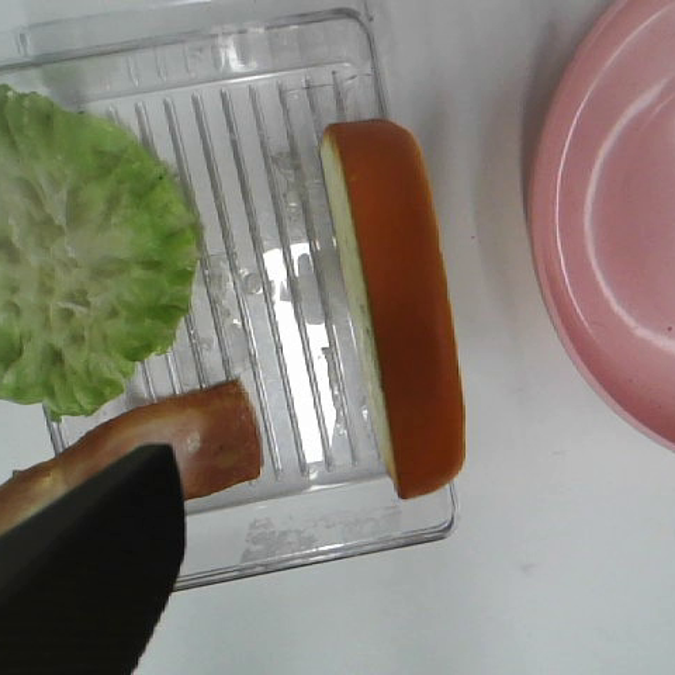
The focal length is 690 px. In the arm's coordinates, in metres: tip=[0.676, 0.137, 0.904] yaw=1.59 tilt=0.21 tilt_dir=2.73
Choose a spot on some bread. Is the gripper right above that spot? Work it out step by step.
Bread: at (400, 359)
Where the gripper would land: (415, 414)
Offset right in the image ≈ -0.003 m
Offset up in the image ≈ 0.013 m
Image right, in the arm's axes = (cos(yaw), sin(yaw)) = (cos(1.59), sin(1.59)) = (-0.019, 1.000)
Image up, in the arm's axes = (-sin(yaw), cos(yaw)) = (-1.000, -0.019)
Move = offset right × image right + offset up × image up = -0.003 × (-0.019, 1.000) + 0.013 × (-1.000, -0.019) = (-0.013, -0.003) m
Goal = tip + move = (0.676, 0.137) + (-0.013, -0.003) = (0.663, 0.134) m
Length of the move = √((-0.013)² + (-0.003)²) = 0.013 m
Lined up (within 0.02 m)? 0.013 < 0.02, so yes
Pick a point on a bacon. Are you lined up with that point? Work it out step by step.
Bacon: at (218, 435)
Where the gripper would land: (415, 414)
Offset right in the image ≈ -0.069 m
Offset up in the image ≈ -0.052 m
Image right, in the arm's axes = (cos(yaw), sin(yaw)) = (cos(1.59), sin(1.59)) = (-0.019, 1.000)
Image up, in the arm's axes = (-sin(yaw), cos(yaw)) = (-1.000, -0.019)
Move = offset right × image right + offset up × image up = -0.069 × (-0.019, 1.000) + (-0.052) × (-1.000, -0.019) = (0.053, -0.068) m
Goal = tip + move = (0.676, 0.137) + (0.053, -0.068) = (0.729, 0.069) m
Length of the move = √(0.053² + (-0.068)²) = 0.086 m
Lined up (within 0.02 m)? 0.086 ≥ 0.02, so no
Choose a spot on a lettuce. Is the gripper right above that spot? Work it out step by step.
Lettuce: at (76, 266)
Where the gripper would land: (415, 414)
Offset right in the image ≈ -0.115 m
Offset up in the image ≈ 0.019 m
Image right, in the arm's axes = (cos(yaw), sin(yaw)) = (cos(1.59), sin(1.59)) = (-0.019, 1.000)
Image up, in the arm's axes = (-sin(yaw), cos(yaw)) = (-1.000, -0.019)
Move = offset right × image right + offset up × image up = -0.115 × (-0.019, 1.000) + 0.019 × (-1.000, -0.019) = (-0.017, -0.115) m
Goal = tip + move = (0.676, 0.137) + (-0.017, -0.115) = (0.659, 0.022) m
Length of the move = √((-0.017)² + (-0.115)²) = 0.116 m
Lined up (within 0.02 m)? 0.116 ≥ 0.02, so no
